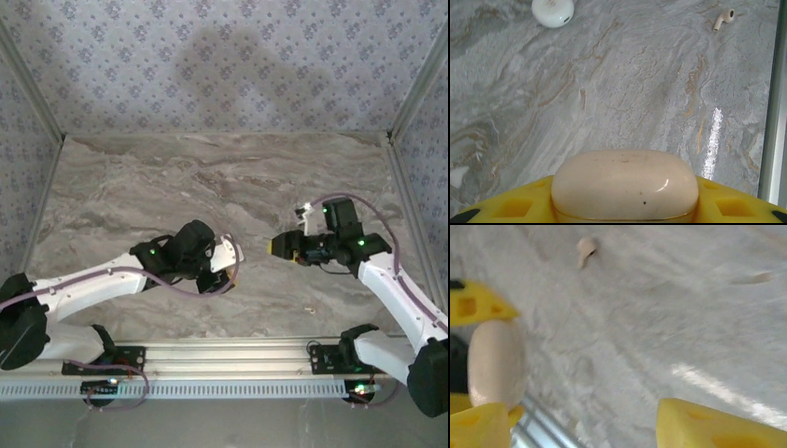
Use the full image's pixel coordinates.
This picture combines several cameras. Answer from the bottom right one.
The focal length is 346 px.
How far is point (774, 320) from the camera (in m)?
0.20
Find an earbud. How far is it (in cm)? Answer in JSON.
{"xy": [586, 250], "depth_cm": 32.0}
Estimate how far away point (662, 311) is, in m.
0.27
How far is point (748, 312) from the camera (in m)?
0.21
